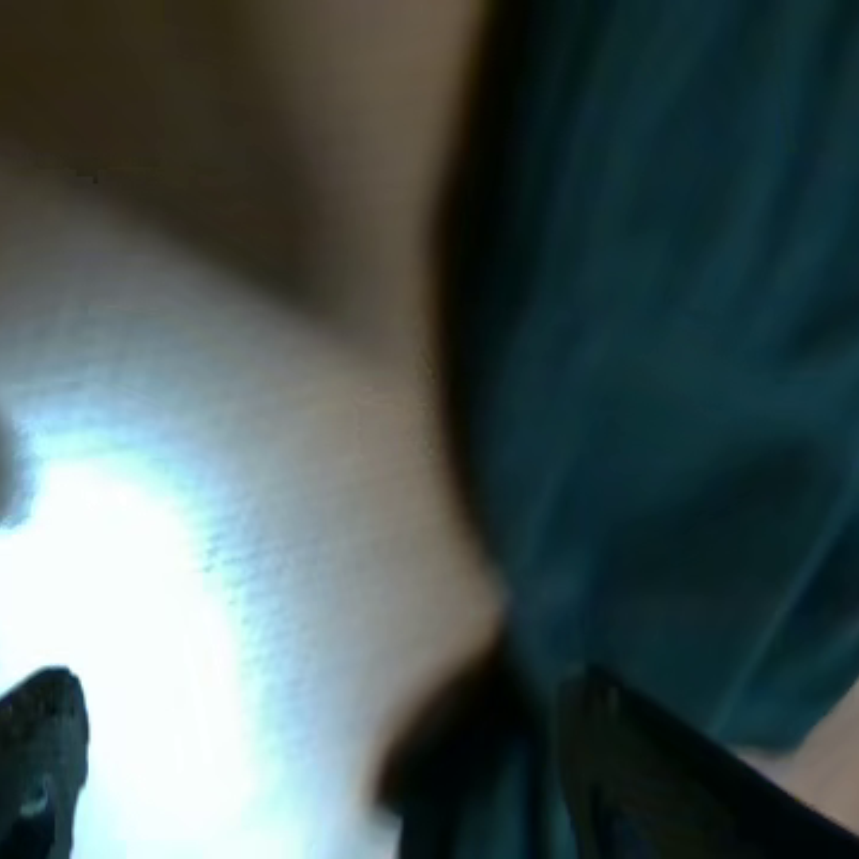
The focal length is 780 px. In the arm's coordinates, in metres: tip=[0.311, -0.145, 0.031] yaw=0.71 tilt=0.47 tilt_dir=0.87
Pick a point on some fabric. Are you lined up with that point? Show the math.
Fabric: pixel (764, 218)
Where the gripper would land: (203, 545)
Error right in the picture ≈ 0.125 m
Error up in the picture ≈ 0.048 m
Picture right, in the arm's axes = (cos(yaw), sin(yaw)) = (cos(0.71), sin(0.71)) = (0.758, 0.652)
Picture up, in the arm's axes = (-sin(yaw), cos(yaw)) = (-0.652, 0.758)
Move = error right × picture right + error up × picture up = 0.125 × (0.758, 0.652) + 0.048 × (-0.652, 0.758) = (0.063, 0.118) m
Target = tip + move = (0.311, -0.145) + (0.063, 0.118) = (0.374, -0.027) m
Distance to move = √(0.063² + 0.118²) = 0.134 m
Lined up (within 0.02 m)? 0.134 ≥ 0.02, so no
